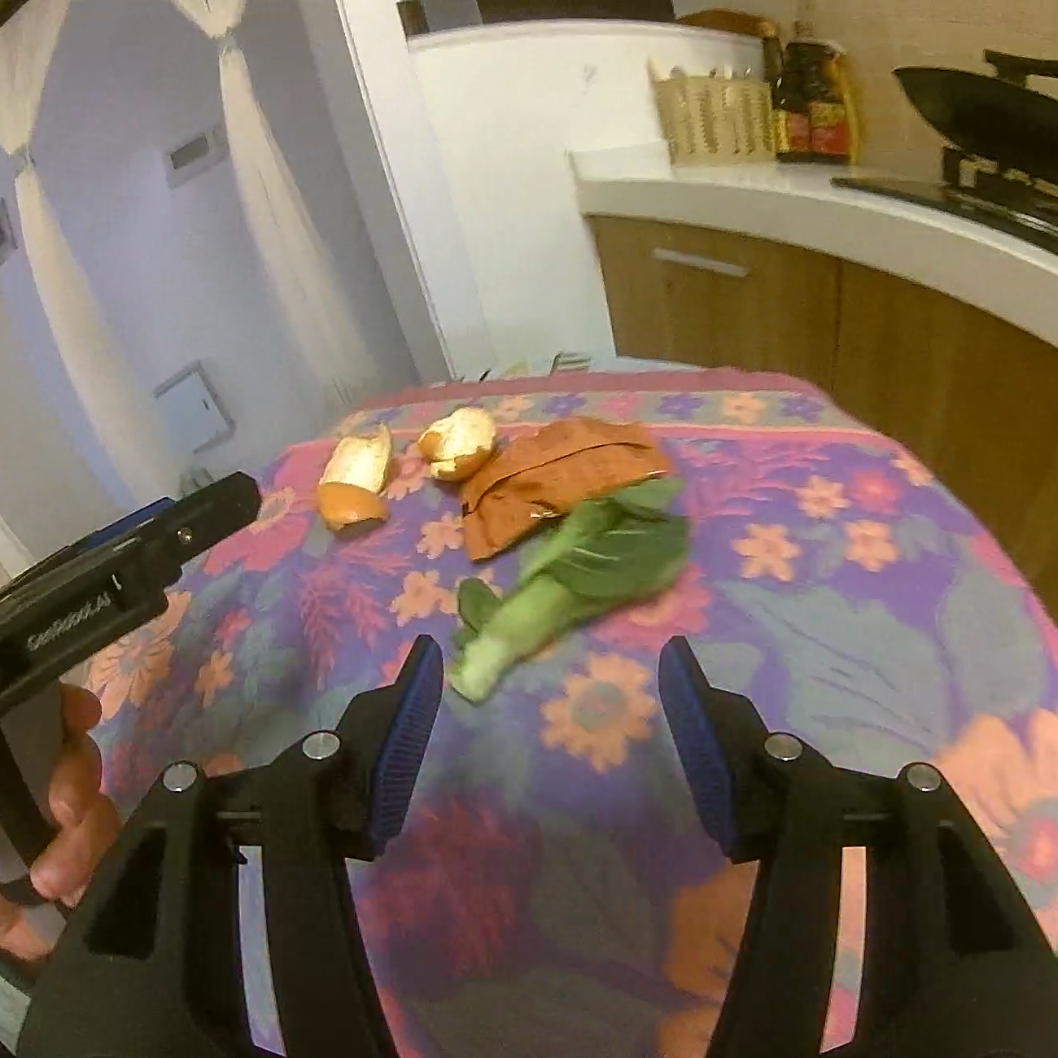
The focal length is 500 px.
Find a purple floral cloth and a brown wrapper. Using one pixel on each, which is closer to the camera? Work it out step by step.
Purple floral cloth: at (842, 587), depth ≈ 18.0 cm
Brown wrapper: at (557, 481), depth ≈ 21.3 cm
Depths: 18.0 < 21.3
Answer: purple floral cloth
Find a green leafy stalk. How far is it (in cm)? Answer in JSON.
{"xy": [557, 587], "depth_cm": 18.5}
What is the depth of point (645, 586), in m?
0.189
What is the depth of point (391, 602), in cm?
23.4
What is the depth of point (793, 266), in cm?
37.8
